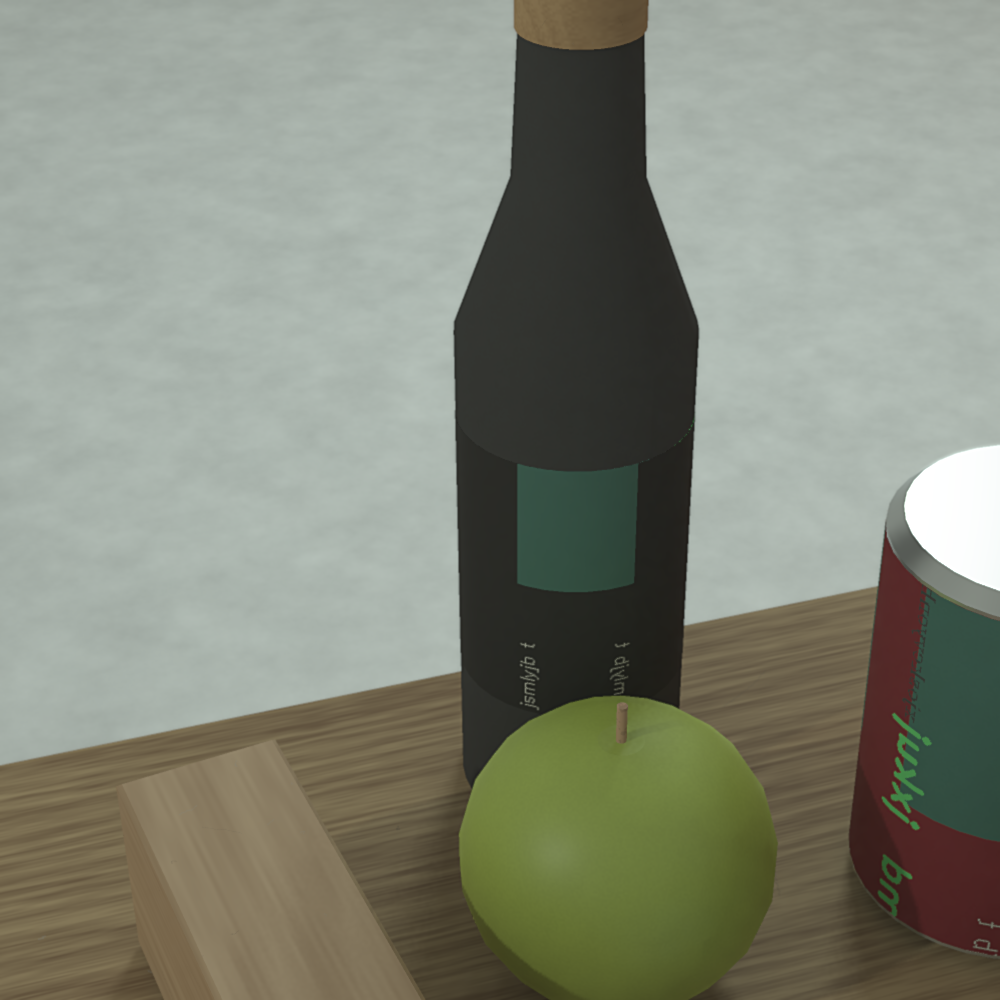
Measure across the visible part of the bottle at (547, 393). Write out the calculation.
True size ≈ 5.8 cm
Opposite edges: (455, 395), (696, 390)
Apparent size = √((696 − 455)² + (395 − 390)²) = 241 px
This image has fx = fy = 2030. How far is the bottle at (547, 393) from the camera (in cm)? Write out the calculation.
Distance = focal length × true size / apparent size = 2030 × 5.8 / 241 = 48.9 cm
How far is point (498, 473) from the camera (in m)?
0.491
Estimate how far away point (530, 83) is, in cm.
45.0
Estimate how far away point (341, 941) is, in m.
0.439
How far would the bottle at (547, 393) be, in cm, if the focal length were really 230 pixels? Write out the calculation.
Distance = focal length × true size / apparent size = 230 × 5.8 / 241 = 5.5 cm
